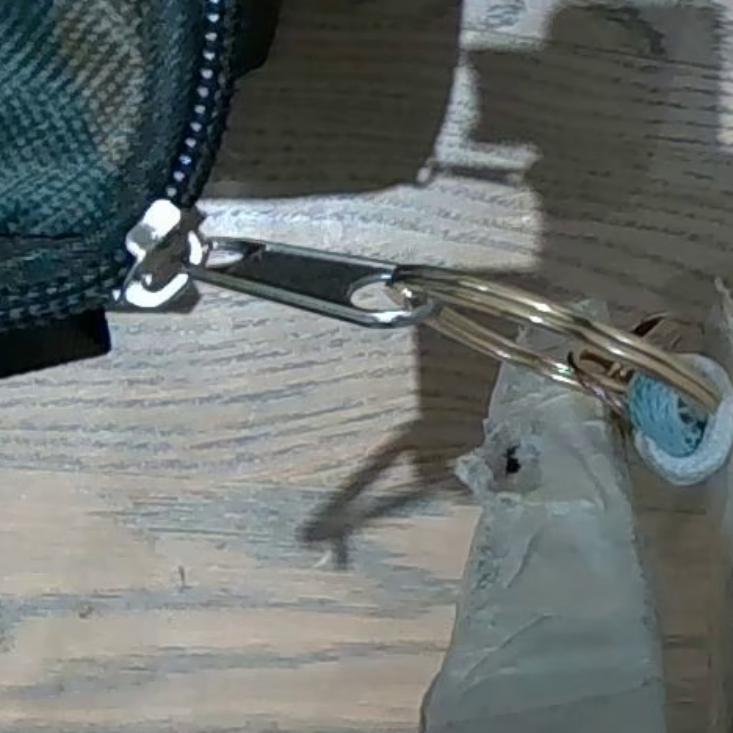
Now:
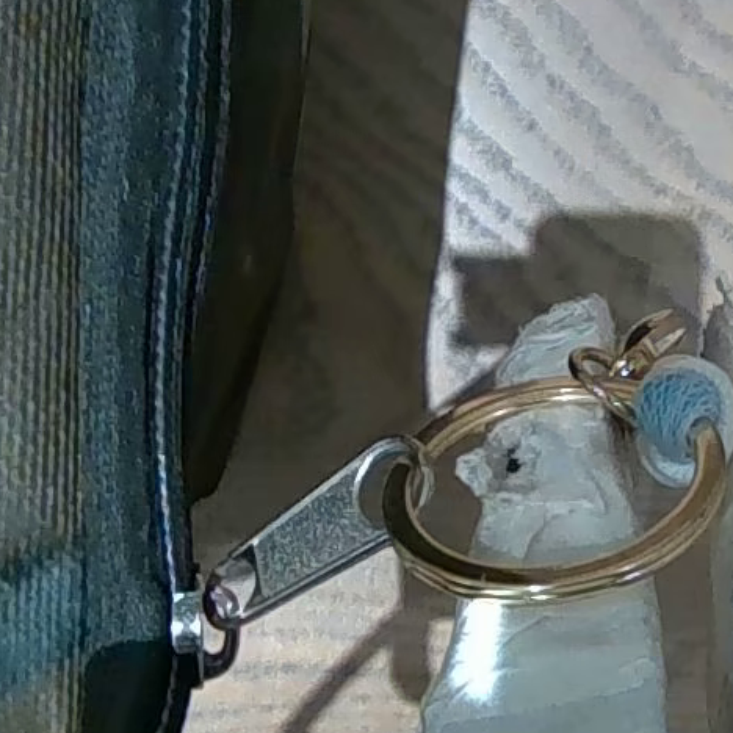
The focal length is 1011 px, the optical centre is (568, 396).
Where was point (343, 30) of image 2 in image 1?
out of view
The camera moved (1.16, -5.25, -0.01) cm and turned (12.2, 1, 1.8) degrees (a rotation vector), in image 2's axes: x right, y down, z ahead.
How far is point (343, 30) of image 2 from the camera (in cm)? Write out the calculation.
Match in image 1: out of view, so can't triangulate
Depth by eye ≈ 25.3 cm
